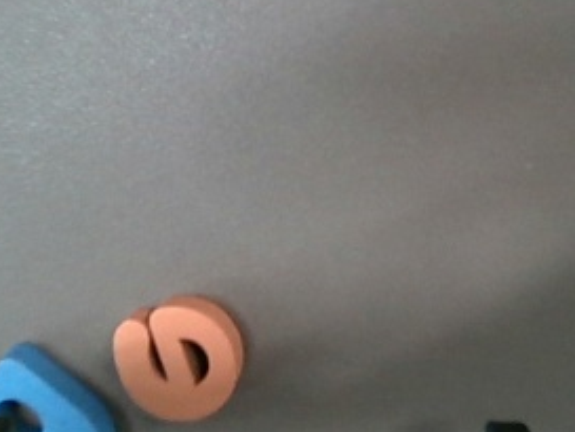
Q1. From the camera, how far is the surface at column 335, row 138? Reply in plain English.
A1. Its depth is about 16.6cm.

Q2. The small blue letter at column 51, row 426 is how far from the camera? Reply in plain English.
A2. That's 18.1cm.

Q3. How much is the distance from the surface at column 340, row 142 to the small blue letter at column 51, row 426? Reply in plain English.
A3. It's about 8.7cm.

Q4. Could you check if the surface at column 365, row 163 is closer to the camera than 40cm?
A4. Yes.

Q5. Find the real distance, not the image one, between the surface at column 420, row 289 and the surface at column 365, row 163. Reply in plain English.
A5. The distance is about 2.9cm.

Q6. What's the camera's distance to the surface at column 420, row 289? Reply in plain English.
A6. Roughly 17.0cm from the viewpoint.

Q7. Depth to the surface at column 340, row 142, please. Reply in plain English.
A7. Estimated at 16.6cm.

